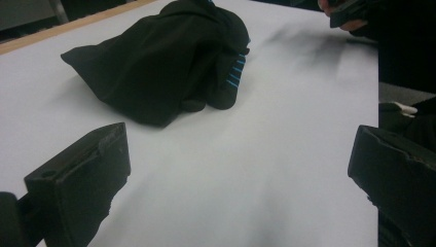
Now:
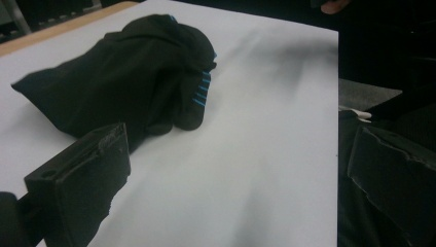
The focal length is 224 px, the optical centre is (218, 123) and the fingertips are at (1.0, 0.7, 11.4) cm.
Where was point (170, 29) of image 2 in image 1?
[208, 9]
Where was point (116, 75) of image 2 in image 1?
[156, 49]
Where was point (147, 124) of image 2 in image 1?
[182, 98]
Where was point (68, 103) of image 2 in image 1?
[110, 75]
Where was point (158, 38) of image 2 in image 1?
[197, 15]
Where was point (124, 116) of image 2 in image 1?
[161, 90]
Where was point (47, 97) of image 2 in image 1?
[91, 69]
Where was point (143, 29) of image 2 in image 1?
[182, 6]
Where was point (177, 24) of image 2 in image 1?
[214, 6]
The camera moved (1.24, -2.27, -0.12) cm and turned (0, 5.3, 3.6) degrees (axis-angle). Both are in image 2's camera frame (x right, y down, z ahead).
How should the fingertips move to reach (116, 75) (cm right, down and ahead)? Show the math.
Same point in image 1: (156, 49)
Lens distortion: small
Without the rotation = (156, 49) rotated by (0, -5.3, -3.6) degrees = (128, 51)
Parallax in y = 51 - 75 = -24 px
Pixels from centre = 51 - 123 = -72 px
Depth = (focal length * move down - pixels from centre * move ahead) / parallax = (224 * (-2.27) - (-72) * (-0.12)) / (-24) = (-508.48 - 8.64) / (-24) = -517.12 / (-24) = 21.5 cm
Right of the camera = (x - centre x) * depth / focal length = (116 - 218) * 21.5 / 224 = -9.8 cm
Down from the camera = (y - centre y) * depth / focal length = (75 - 123) * 21.5 / 224 = -4.6 cm
Offset = (right, down, depth) - fingertips = (-9.8, -4.6, 21.5) - (1.0, 0.7, 11.4) = (-10.8, -5.3, 10.1) cm
Between the fingers? no
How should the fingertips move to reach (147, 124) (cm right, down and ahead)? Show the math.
Same point in image 1: (182, 98)
Lens distortion: small
Without the rotation = (182, 98) rotated by (0, -5.3, -3.6) degrees = (159, 101)
Parallax in y = 101 - 124 = -23 px
Pixels from centre = 101 - 123 = -22 px
Depth = (focal length * move down - pixels from centre * move ahead) / parallax = (224 * (-2.27) - (-22) * (-0.12)) / (-23) = (-508.48 - 2.64) / (-23) = -511.12 / (-23) = 22.2 cm
Right of the camera = (x - centre x) * depth / focal length = (147 - 218) * 22.2 / 224 = -7.0 cm
Down from the camera = (y - centre y) * depth / focal length = (124 - 123) * 22.2 / 224 = 0.1 cm
Offset = (right, down, depth) - fingertips = (-7.0, 0.1, 22.2) - (1.0, 0.7, 11.4) = (-8.0, -0.6, 10.8) cm
Between the fingers? no
